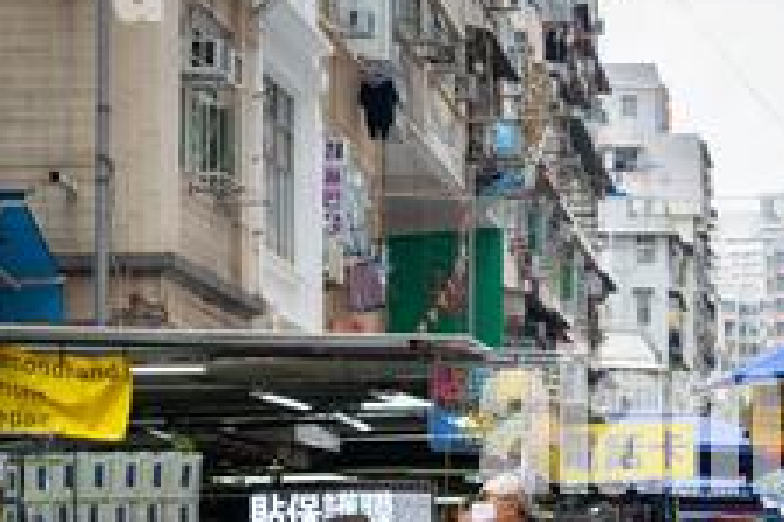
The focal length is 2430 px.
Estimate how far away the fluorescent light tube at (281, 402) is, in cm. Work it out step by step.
Edge pixels: (250, 393), (312, 410)
Real span: about 41.2 cm
Span in pixels = sqrt((312 - 250)^2 + (410 - 393)^2) = 64 px
Distance from the camera = focal length * real span / span in pixels = 2430 * 41.2 / 64 = 1564.3 cm
